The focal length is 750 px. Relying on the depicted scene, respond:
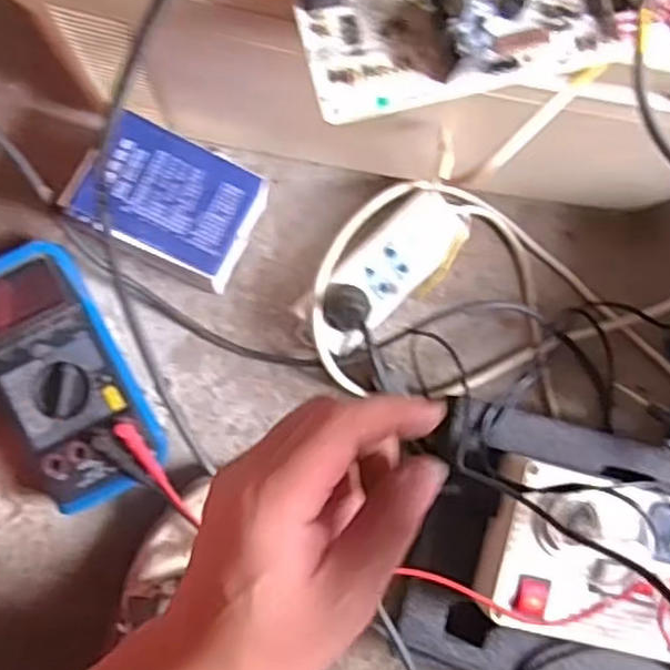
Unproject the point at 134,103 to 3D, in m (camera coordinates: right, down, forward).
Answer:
(-0.145, -0.168, 0.550)

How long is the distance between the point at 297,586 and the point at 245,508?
3.3 cm

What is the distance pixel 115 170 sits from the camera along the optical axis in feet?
1.74

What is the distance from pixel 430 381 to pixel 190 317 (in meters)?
0.21

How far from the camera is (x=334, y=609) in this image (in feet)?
0.87

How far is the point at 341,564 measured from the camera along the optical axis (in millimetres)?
270

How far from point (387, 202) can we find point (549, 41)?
283 mm

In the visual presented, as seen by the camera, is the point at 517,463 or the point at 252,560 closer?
the point at 252,560

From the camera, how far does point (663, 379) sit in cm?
63.9

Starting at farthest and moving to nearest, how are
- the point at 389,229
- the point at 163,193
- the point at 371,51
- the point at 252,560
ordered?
the point at 389,229, the point at 163,193, the point at 371,51, the point at 252,560

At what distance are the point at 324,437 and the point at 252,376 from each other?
35.4 cm

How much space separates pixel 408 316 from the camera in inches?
24.75

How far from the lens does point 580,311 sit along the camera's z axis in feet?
2.06

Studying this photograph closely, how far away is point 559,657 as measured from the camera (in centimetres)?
56.9

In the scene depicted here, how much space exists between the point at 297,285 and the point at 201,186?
0.12 metres

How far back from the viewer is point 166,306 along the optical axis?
0.61m

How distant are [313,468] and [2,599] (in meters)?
0.44

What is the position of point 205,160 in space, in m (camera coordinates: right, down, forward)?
(-0.092, -0.125, 0.541)

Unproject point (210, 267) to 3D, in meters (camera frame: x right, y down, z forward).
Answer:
(-0.088, -0.047, 0.533)

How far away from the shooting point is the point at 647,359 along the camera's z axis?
0.64m

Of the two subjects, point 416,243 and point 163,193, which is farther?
point 416,243

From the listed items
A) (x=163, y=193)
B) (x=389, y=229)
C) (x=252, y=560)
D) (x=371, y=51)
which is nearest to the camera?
(x=252, y=560)
